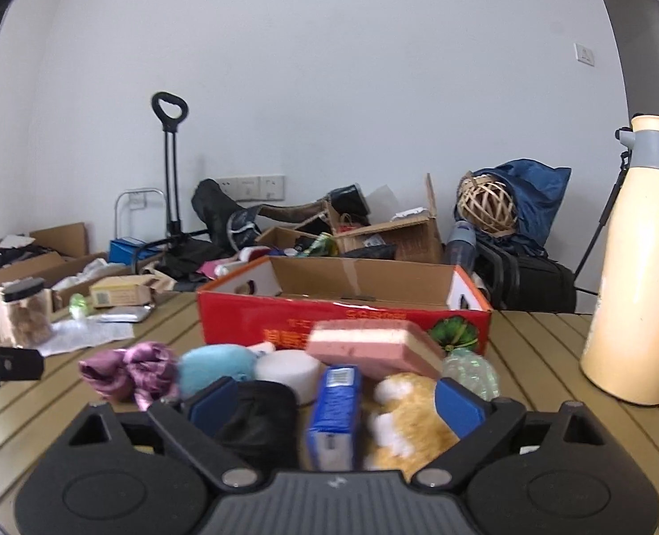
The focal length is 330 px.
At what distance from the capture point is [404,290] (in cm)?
55.1

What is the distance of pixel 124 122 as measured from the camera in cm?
114.9

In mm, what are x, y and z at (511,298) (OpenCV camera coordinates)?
(325, 49, 529)

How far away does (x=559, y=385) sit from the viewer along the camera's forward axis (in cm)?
28.3

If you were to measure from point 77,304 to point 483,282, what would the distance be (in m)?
0.783

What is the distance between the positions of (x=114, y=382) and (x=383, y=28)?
4.183ft

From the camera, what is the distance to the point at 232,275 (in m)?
0.459

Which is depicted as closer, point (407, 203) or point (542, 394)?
point (542, 394)

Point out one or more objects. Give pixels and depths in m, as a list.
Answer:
- blue carton [334,419]: 0.177 m
- red box [241,317]: 0.366 m
- black cloth [260,419]: 0.213 m

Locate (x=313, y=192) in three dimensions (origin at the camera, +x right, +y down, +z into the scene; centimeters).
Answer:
(-5.5, -25.9, 112.0)

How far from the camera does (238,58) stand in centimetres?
105.0

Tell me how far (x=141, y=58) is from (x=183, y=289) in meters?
1.204

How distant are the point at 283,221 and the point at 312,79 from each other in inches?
20.71

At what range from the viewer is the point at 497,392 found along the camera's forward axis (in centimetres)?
23.6

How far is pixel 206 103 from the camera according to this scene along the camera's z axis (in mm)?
1102

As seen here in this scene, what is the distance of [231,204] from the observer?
42.49 inches

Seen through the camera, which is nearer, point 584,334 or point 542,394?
point 542,394
